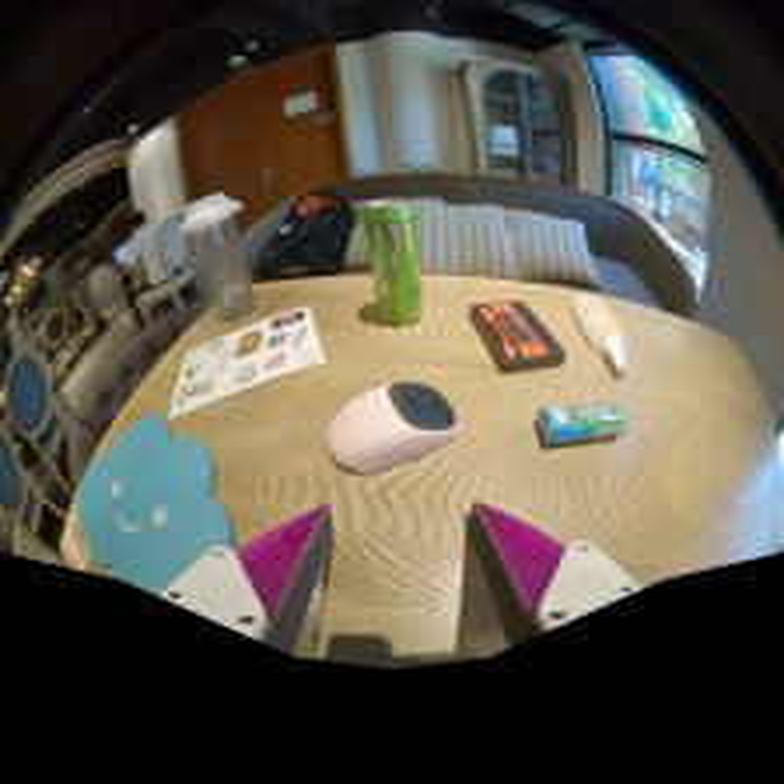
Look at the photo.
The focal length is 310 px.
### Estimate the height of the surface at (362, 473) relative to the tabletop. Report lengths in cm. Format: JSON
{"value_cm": 0.0}

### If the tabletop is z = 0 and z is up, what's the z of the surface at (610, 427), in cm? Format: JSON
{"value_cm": 1.8}

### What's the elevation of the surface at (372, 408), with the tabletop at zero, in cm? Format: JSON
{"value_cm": 3.4}

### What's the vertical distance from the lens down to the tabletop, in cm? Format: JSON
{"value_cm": 20.7}

